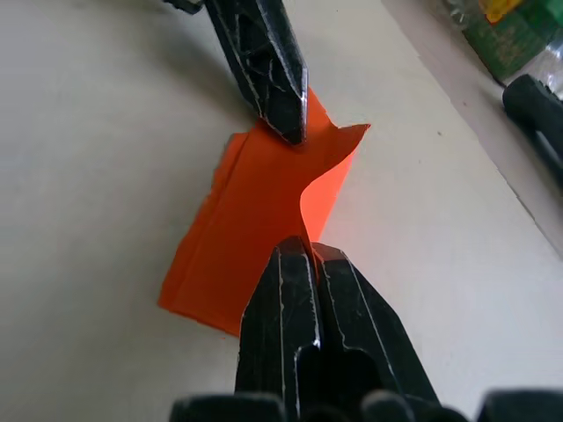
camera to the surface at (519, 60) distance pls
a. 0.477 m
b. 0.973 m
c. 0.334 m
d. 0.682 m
c. 0.334 m
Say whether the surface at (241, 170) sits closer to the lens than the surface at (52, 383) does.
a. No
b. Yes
a. No
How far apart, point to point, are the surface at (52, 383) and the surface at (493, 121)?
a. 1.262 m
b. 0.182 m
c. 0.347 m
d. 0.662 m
c. 0.347 m
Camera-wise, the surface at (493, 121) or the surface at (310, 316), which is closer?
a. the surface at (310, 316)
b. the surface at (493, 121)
a. the surface at (310, 316)
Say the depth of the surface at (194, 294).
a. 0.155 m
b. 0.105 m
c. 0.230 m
b. 0.105 m
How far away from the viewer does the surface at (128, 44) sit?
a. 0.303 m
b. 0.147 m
b. 0.147 m
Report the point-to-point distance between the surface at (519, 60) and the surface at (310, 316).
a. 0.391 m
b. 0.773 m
a. 0.391 m
